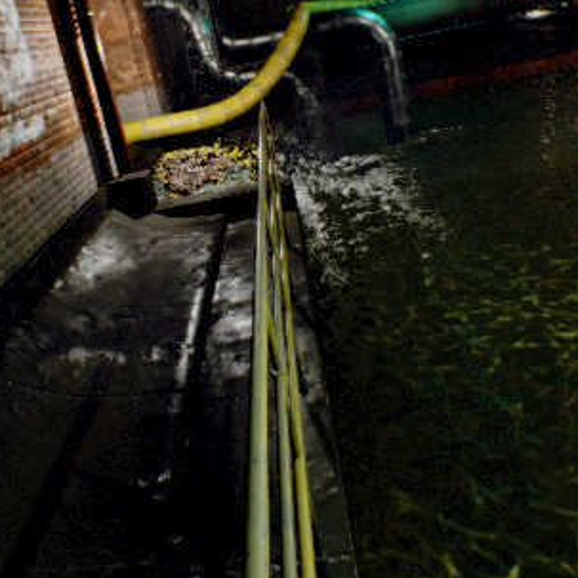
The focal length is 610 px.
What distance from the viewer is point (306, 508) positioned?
92.1 inches

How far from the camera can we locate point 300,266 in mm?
5708

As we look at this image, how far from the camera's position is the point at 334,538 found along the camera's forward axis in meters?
2.96

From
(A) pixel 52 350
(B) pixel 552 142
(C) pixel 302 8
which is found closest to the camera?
(A) pixel 52 350

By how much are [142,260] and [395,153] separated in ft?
31.5

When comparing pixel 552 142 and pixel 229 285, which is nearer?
pixel 229 285

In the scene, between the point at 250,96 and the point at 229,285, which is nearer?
the point at 229,285

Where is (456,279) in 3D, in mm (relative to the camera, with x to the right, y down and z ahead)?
(4370, -397, 16832)

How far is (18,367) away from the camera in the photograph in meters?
4.08

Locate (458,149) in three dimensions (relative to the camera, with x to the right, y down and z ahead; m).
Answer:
(5.42, -4.57, 19.66)

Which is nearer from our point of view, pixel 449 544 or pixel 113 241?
pixel 113 241

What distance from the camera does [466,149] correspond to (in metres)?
19.7

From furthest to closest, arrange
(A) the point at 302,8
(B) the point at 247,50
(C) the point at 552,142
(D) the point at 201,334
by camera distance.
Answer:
(C) the point at 552,142 → (B) the point at 247,50 → (A) the point at 302,8 → (D) the point at 201,334

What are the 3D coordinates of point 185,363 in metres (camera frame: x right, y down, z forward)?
(-0.71, 0.47, 4.29)

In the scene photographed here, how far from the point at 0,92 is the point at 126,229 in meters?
2.15

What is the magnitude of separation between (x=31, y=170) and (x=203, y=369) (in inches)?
102

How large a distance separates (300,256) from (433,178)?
15.2m

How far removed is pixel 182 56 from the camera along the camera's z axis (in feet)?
51.1

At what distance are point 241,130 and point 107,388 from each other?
8264 mm

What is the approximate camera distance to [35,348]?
432cm

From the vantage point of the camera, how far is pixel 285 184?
7324mm

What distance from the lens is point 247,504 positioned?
4.29 ft

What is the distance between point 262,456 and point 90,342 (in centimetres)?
345
